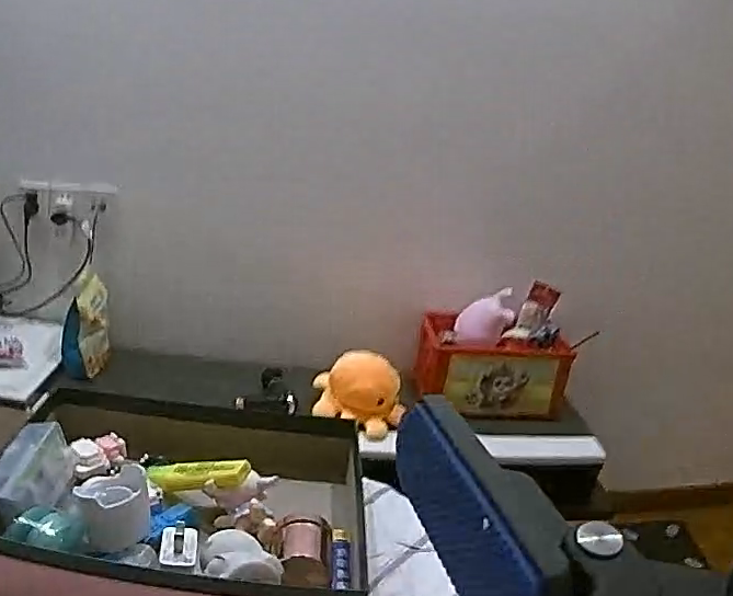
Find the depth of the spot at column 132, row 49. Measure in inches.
The spot at column 132, row 49 appears at a camera distance of 53.9in.

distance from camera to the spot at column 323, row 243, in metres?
The spot at column 323, row 243 lies at roughly 1.541m from the camera.

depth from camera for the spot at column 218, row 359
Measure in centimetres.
Seen from the camera, the spot at column 218, row 359 lies at a depth of 159.0cm.

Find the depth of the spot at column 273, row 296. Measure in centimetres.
Seen from the camera, the spot at column 273, row 296 lies at a depth of 156.7cm.

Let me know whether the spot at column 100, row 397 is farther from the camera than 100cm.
nope

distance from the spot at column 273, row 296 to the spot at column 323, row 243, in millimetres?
distance from the spot at column 273, row 296 to the spot at column 323, row 243 is roughly 170mm

